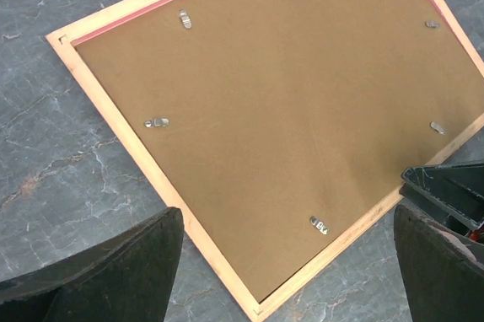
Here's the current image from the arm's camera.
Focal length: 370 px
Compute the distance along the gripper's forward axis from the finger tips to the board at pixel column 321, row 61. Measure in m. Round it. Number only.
0.29

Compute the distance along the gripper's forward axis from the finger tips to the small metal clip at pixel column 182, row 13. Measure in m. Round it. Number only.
0.29

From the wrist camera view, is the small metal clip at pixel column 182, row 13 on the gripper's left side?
Yes

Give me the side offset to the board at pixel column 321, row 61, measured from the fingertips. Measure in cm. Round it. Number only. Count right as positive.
+4

